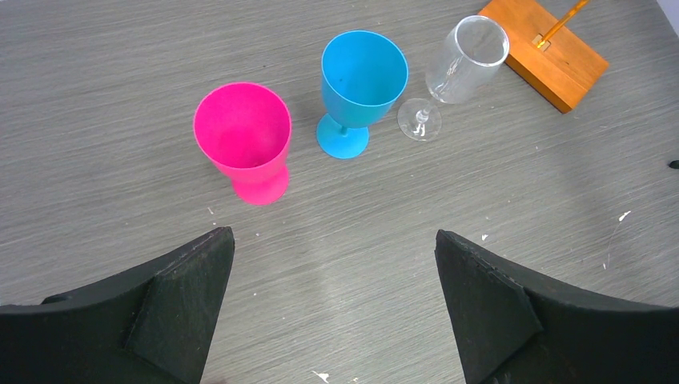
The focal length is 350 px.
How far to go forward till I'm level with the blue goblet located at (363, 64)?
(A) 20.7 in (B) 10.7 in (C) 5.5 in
B
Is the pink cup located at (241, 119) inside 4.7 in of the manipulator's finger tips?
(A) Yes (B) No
B
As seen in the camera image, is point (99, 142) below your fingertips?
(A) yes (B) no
B
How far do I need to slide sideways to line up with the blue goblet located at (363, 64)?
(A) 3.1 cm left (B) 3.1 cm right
B
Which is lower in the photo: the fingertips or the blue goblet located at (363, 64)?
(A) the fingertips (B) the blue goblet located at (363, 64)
A
